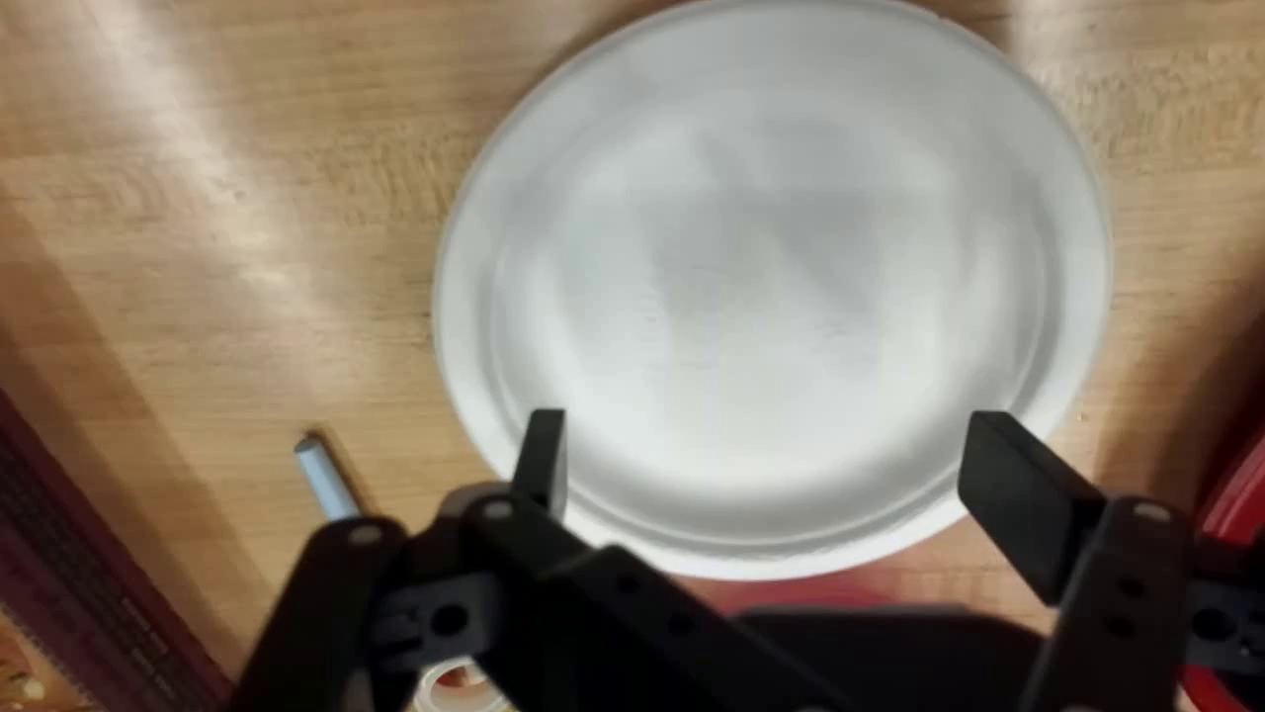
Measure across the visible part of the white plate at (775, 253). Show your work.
Real size ~ 15.7 cm
Edge pixels: (435, 289), (1109, 289)
Apparent size = 1109 - 435 = 674 px
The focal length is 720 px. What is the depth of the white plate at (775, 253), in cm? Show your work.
Depth = focal length * real size / apparent size = 720 * 15.7 / 674 = 16.8 cm
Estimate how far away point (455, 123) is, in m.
0.166
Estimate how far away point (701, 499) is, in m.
0.213
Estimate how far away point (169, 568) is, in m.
0.257
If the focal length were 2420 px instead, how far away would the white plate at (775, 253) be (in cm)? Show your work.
Depth = focal length * real size / apparent size = 2420 * 15.7 / 674 = 56.4 cm
